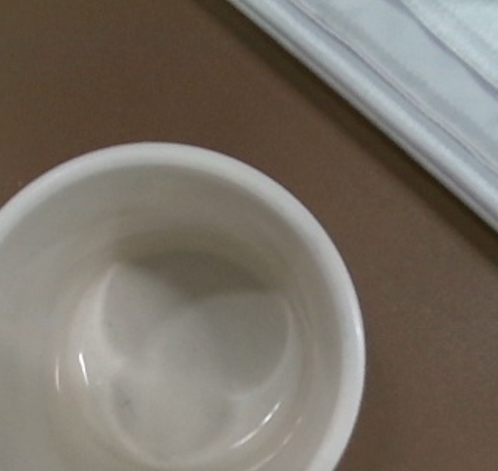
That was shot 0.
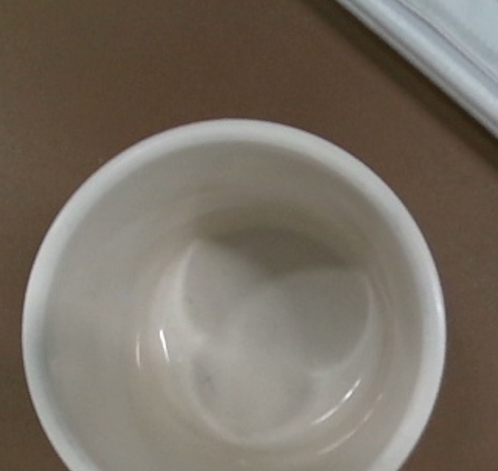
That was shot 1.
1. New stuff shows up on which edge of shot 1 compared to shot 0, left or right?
Left
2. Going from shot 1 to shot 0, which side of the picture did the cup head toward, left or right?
Left
